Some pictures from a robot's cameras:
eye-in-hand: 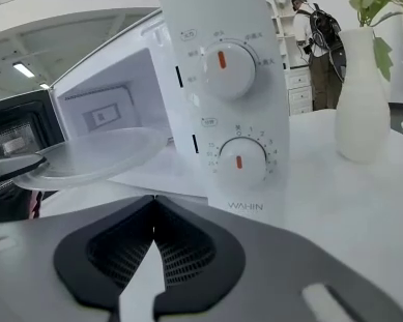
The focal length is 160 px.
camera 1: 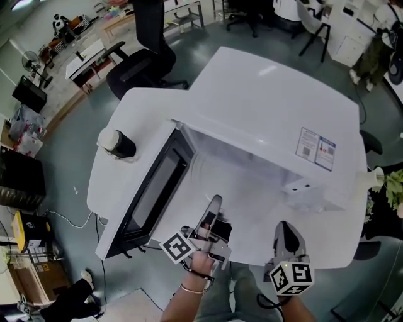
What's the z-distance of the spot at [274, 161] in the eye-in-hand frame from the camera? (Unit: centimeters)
Along the camera's viewing axis, the spot at [274, 161] in the eye-in-hand frame is 13.5 centimetres out.
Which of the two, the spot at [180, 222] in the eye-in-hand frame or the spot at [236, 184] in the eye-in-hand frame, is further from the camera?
Between the spot at [180, 222] in the eye-in-hand frame and the spot at [236, 184] in the eye-in-hand frame, the object deeper in the scene is the spot at [236, 184] in the eye-in-hand frame.
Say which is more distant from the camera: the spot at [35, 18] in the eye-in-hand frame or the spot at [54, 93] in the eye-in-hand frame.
In terms of distance to the camera, between the spot at [35, 18] in the eye-in-hand frame and the spot at [54, 93] in the eye-in-hand frame the larger belongs to the spot at [35, 18] in the eye-in-hand frame.
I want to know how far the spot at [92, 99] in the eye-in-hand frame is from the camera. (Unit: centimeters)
The estimated depth of the spot at [92, 99] in the eye-in-hand frame from the camera is 32.8 centimetres.
